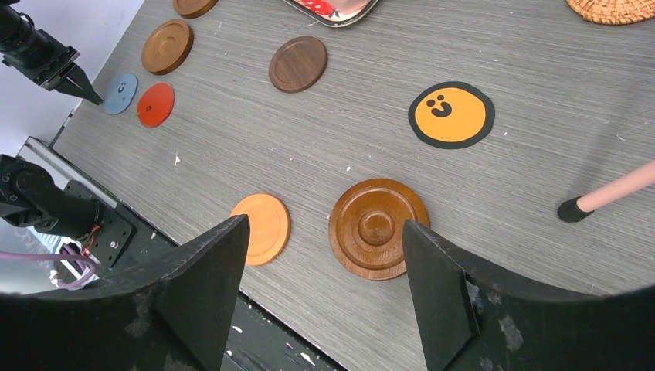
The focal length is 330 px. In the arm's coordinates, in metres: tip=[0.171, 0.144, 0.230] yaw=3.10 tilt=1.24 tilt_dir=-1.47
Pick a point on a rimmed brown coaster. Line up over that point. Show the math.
Rimmed brown coaster: pixel (378, 228)
Spot straight below the gripper: (405, 269)
Error right in the picture ≈ -0.025 m
Error up in the picture ≈ 0.043 m
Picture right, in the arm's axes = (cos(yaw), sin(yaw)) = (cos(3.10), sin(3.10)) = (-0.999, 0.042)
Picture up, in the arm's axes = (-sin(yaw), cos(yaw)) = (-0.042, -0.999)
Move = error right × picture right + error up × picture up = -0.025 × (-0.999, 0.042) + 0.043 × (-0.042, -0.999) = (0.023, -0.044) m
New position = tip + move = (0.171, 0.144) + (0.023, -0.044) = (0.194, 0.100) m
Distance to move = √(0.023² + (-0.044)²) = 0.050 m
Lined up before moving (within 0.02 m)? 0.050 ≥ 0.02, so no
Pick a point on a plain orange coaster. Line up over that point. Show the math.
Plain orange coaster: pixel (263, 228)
Spot straight below the gripper: (405, 269)
Error right in the picture ≈ -0.169 m
Error up in the picture ≈ 0.053 m
Picture right, in the arm's axes = (cos(yaw), sin(yaw)) = (cos(3.10), sin(3.10)) = (-0.999, 0.042)
Picture up, in the arm's axes = (-sin(yaw), cos(yaw)) = (-0.042, -0.999)
Move = error right × picture right + error up × picture up = -0.169 × (-0.999, 0.042) + 0.053 × (-0.042, -0.999) = (0.167, -0.060) m
New position = tip + move = (0.171, 0.144) + (0.167, -0.060) = (0.338, 0.084) m
Distance to move = √(0.167² + (-0.060)²) = 0.177 m
Lined up before moving (within 0.02 m)? 0.177 ≥ 0.02, so no
